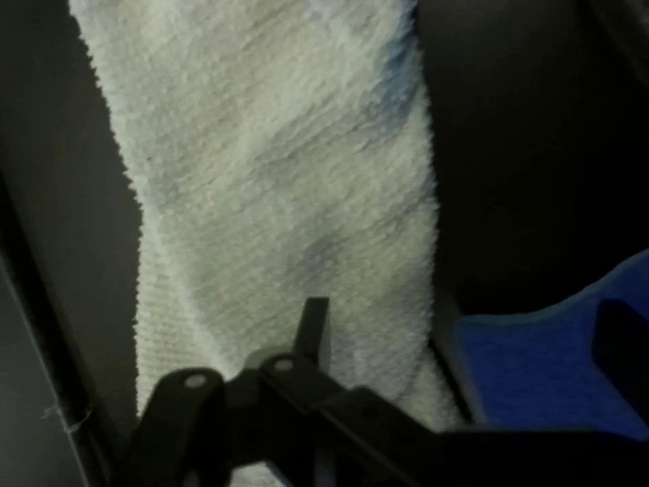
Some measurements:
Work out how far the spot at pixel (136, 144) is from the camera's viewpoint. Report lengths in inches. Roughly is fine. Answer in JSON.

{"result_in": 7}

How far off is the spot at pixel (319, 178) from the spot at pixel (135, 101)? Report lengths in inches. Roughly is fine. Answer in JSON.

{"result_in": 3}

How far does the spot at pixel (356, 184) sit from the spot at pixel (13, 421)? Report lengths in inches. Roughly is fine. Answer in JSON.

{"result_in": 9}

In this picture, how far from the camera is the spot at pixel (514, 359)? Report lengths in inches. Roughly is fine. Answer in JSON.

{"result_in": 7}

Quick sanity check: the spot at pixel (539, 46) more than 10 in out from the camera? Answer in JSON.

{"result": false}

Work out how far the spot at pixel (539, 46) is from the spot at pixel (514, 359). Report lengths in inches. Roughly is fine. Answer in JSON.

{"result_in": 5}

